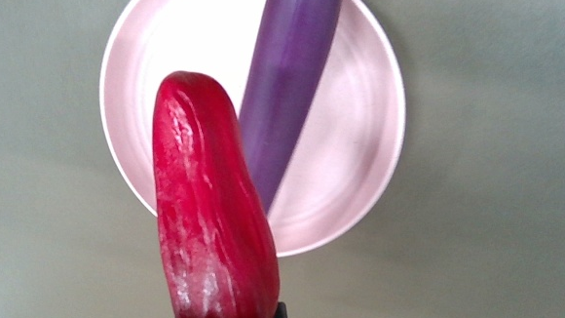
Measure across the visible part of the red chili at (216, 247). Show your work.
Real size ≈ 3.5 cm
Edges: (161, 254), (272, 241)
Size in pixels = √((272 − 161)² + (254 − 241)²) = 112 px
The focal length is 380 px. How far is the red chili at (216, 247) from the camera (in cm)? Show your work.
Distance = focal length × real size / size in pixels = 380 × 3.5 / 112 = 11.9 cm
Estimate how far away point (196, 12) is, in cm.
23.4
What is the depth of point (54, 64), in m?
0.280
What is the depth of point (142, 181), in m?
0.282
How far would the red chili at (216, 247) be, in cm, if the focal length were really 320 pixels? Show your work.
Distance = focal length × real size / size in pixels = 320 × 3.5 / 112 = 10.0 cm
